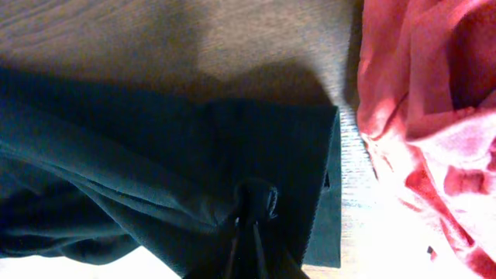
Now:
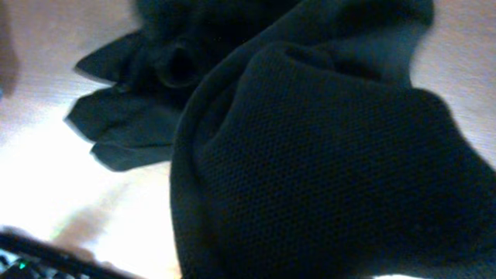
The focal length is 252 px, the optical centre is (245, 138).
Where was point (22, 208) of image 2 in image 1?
out of view
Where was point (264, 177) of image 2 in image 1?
moved
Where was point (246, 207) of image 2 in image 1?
moved
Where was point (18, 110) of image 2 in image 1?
out of view
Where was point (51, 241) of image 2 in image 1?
out of view
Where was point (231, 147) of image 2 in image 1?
moved
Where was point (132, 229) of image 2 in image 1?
out of view
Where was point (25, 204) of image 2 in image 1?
out of view
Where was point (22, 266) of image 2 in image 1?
out of view
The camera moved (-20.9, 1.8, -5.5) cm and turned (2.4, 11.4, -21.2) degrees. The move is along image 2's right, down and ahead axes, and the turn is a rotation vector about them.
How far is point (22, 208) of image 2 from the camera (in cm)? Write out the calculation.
Same point in image 1: out of view, so can't triangulate
Depth: about 44.4 cm
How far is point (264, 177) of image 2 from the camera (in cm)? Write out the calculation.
Same point in image 1: it moved, so can't triangulate
Depth: about 6.5 cm
